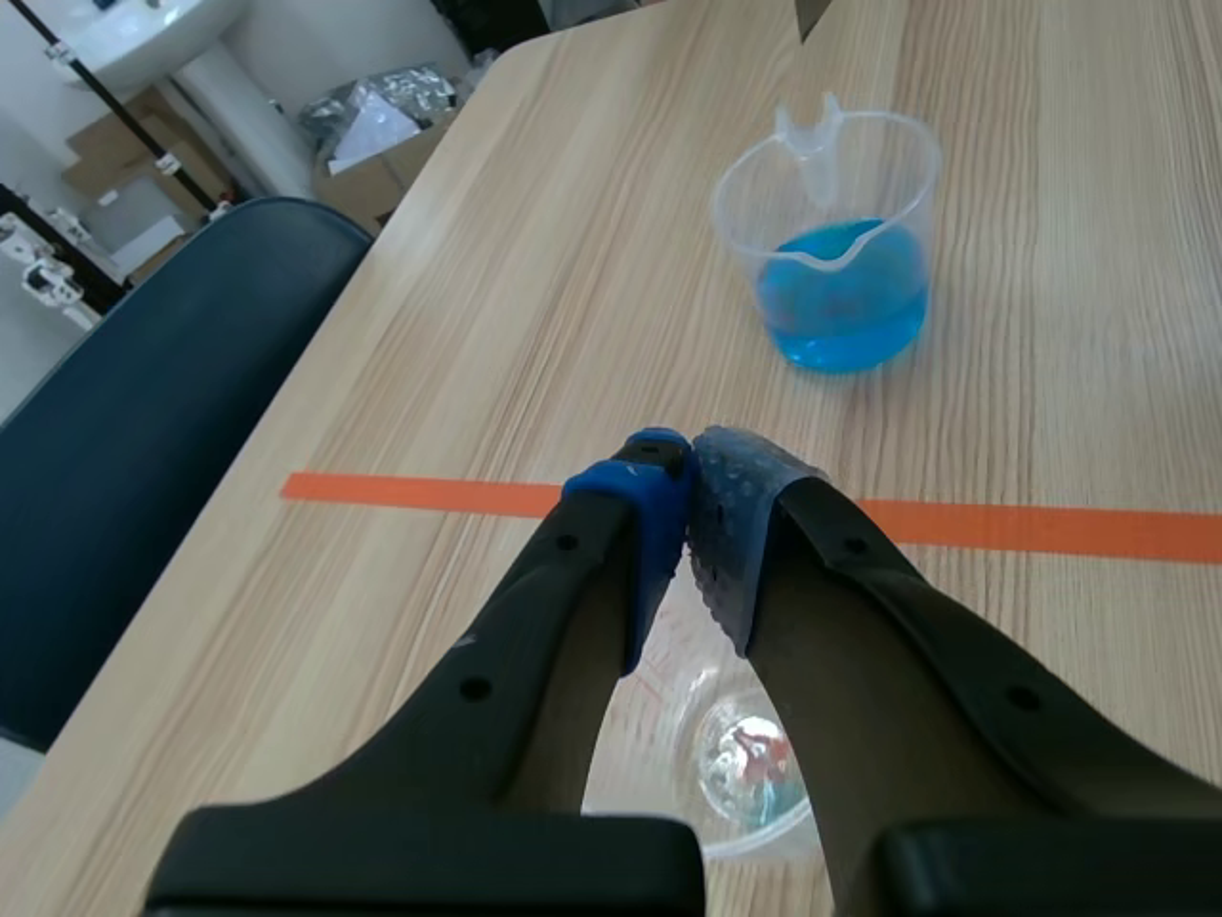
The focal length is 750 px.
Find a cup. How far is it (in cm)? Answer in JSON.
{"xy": [825, 209], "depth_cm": 36.5}
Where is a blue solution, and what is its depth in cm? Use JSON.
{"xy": [846, 319], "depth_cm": 31.7}
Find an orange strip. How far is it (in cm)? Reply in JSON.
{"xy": [1041, 530], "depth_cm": 28.0}
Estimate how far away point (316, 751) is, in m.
0.347
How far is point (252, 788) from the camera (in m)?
0.348
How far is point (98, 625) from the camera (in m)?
0.485
